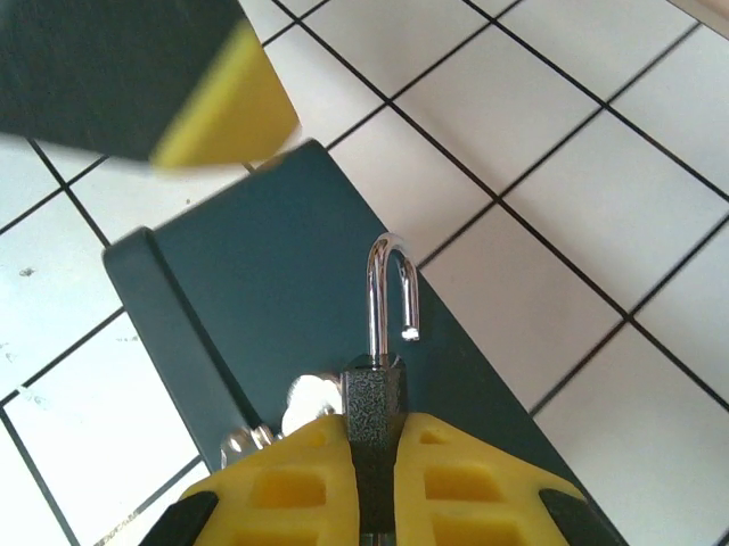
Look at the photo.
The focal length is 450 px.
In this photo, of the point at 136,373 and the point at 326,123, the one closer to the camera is the point at 136,373.
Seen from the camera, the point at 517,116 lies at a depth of 29.2 centimeters.
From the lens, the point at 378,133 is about 29.4 centimeters away.
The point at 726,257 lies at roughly 25.5 centimeters from the camera.
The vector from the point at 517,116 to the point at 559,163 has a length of 4.2 centimeters.
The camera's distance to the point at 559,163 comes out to 28.0 centimeters.
